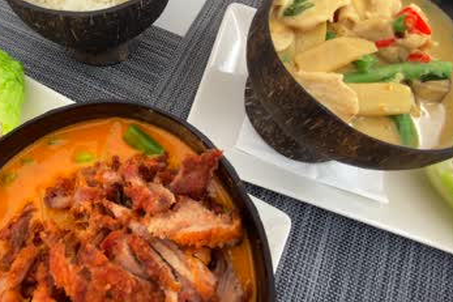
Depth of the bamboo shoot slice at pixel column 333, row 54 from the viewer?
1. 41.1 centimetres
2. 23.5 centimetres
1.

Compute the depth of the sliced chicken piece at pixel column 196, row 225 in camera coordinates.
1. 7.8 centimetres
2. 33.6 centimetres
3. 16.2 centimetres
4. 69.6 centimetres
2.

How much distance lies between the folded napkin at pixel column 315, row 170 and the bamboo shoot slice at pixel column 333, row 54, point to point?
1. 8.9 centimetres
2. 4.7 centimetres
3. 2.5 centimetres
1.

